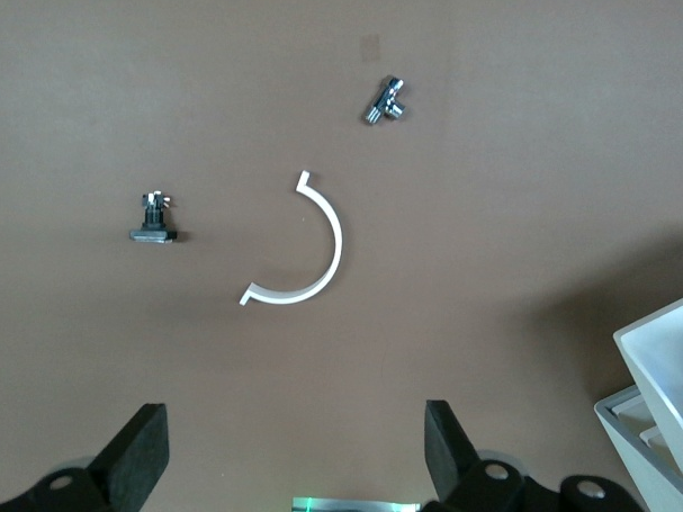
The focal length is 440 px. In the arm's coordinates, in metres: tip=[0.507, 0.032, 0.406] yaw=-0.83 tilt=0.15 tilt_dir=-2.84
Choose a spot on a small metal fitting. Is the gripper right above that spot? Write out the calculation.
Small metal fitting: pixel (386, 100)
Spot straight below the gripper: (338, 226)
Error right in the image ≈ 0.060 m
Error up in the image ≈ 0.152 m
Image right, in the arm's axes = (cos(yaw), sin(yaw)) = (cos(-0.83), sin(-0.83)) = (0.675, -0.738)
Image up, in the arm's axes = (-sin(yaw), cos(yaw)) = (0.738, 0.675)
Move = error right × image right + error up × image up = 0.060 × (0.675, -0.738) + 0.152 × (0.738, 0.675) = (0.153, 0.058) m
Target = tip + move = (0.507, 0.032) + (0.153, 0.058) = (0.660, 0.090) m
Length of the move = √(0.153² + 0.058²) = 0.164 m
Lined up (within 0.02 m)? 0.164 ≥ 0.02, so no
